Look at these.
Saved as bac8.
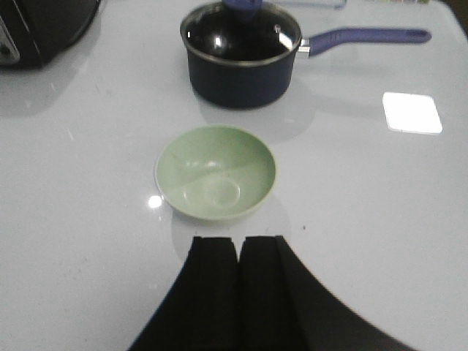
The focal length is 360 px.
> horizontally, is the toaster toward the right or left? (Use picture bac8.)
left
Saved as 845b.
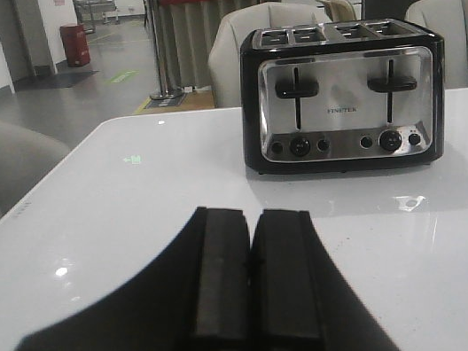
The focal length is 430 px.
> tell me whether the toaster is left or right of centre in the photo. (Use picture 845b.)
right
